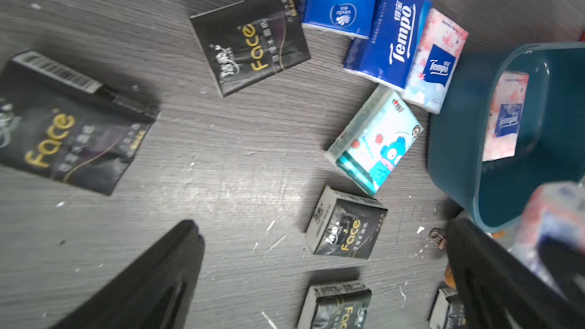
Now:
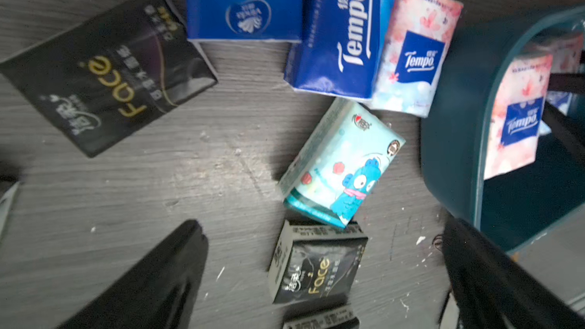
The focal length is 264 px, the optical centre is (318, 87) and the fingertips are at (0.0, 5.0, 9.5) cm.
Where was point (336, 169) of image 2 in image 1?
[377, 139]
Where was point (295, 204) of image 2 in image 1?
[345, 164]
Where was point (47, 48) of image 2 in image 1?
[222, 13]
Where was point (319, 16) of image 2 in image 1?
[382, 23]
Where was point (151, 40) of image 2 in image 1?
[280, 20]
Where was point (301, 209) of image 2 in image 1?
[348, 169]
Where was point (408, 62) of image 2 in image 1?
[432, 66]
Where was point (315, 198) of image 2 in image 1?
[360, 161]
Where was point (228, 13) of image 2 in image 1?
[332, 10]
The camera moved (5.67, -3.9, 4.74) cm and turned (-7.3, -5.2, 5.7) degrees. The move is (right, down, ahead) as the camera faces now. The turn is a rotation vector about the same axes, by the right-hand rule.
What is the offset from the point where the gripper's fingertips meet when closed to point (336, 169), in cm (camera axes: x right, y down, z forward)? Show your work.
Match in image 1: (377, 139)
Lens distortion: small
Corrected for the turn = (377, 139) rotated by (7.3, 5.2, -5.7) degrees = (405, 98)
Parallax in y = 98 - 169 = -71 px
Pixels from centre = 98 - 87 = 11 px
Depth = (focal length · move down - pixels from centre · move ahead) / parallax = (264 · (-3.9) - 11 · 4.74) / (-71) = (-1029.6 - 52.14) / (-71) = -1081.74 / (-71) = 15.2 cm
Right of the camera ≈ 1.1 cm
Down from the camera ≈ 4.4 cm
From the fingertips = (right, down, depth) - fingertips = (1.1, 4.4, 15.2) - (0.0, 5.0, 9.5) = (1.1, -0.6, 5.7) cm
Between the fingers? no
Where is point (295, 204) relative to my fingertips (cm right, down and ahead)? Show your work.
Match in image 1: (345, 164)
Lens distortion: small
Corrected for the turn = (345, 164) rotated by (7.3, 5.2, -5.7) degrees = (374, 125)
Parallax in x = 374 - 295 = 79 px
Pixels from centre = 374 - 318 = 56 px
Depth = (focal length · move right - pixels from centre · move ahead) / parallax = (264 · 5.67 - 56 · 4.74) / 79 = (1496.88 - 265.44) / 79 = 1231.44 / 79 = 15.6 cm
Right of the camera ≈ -1.4 cm
Down from the camera ≈ 6.6 cm
From the fingertips = (right, down, depth) - fingertips = (-1.4, 6.6, 15.6) - (0.0, 5.0, 9.5) = (-1.4, 1.6, 6.1) cm
Between the fingers? no
